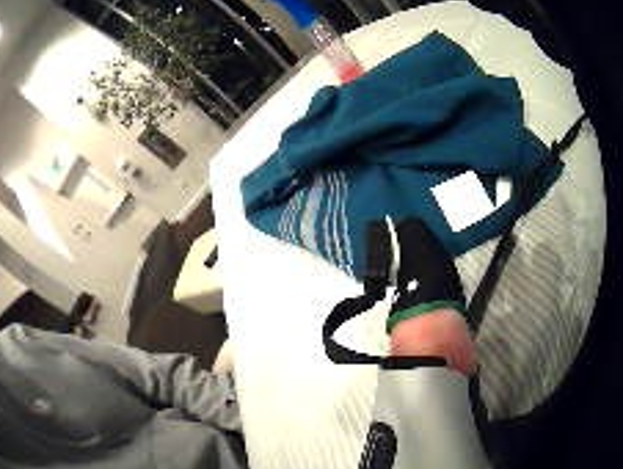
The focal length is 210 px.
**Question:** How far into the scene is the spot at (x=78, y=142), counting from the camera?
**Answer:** Its depth is about 1.58 m.

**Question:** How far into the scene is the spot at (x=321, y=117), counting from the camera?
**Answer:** Its depth is about 0.23 m.

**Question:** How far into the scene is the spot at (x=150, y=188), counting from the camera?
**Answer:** Its depth is about 2.56 m.

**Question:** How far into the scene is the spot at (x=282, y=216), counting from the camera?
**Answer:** Its depth is about 0.23 m.

